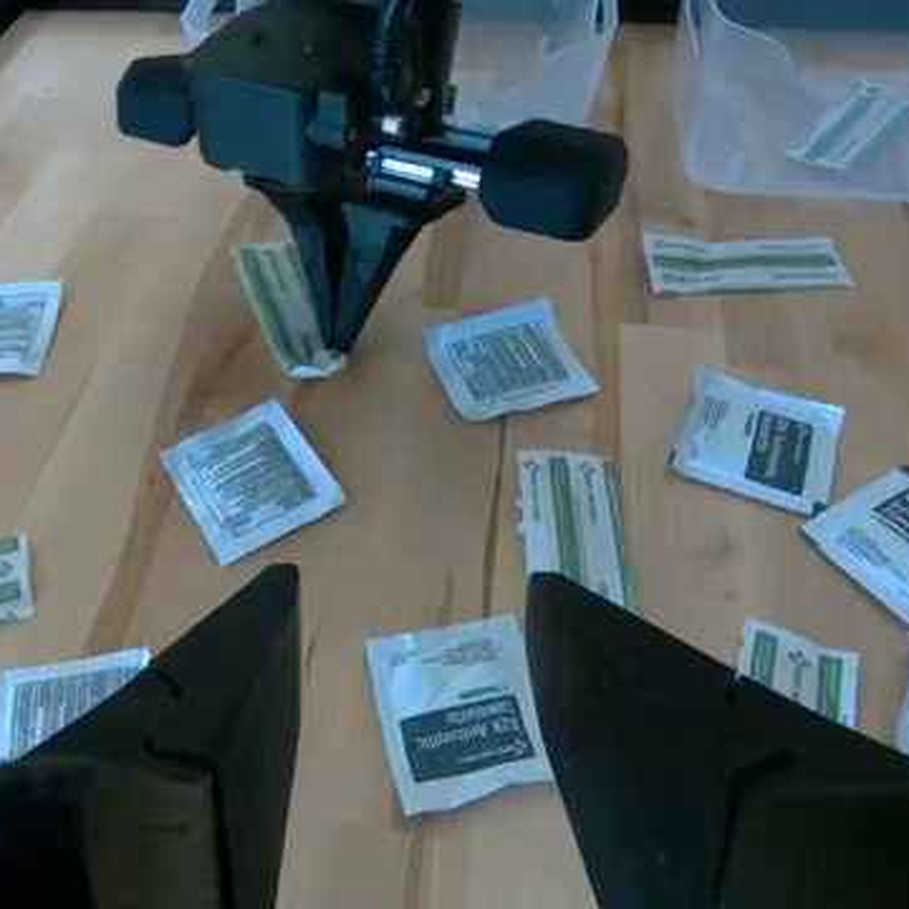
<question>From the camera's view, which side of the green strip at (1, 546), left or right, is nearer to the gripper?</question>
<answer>Right</answer>
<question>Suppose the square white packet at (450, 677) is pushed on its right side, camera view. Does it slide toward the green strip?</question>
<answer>Yes</answer>
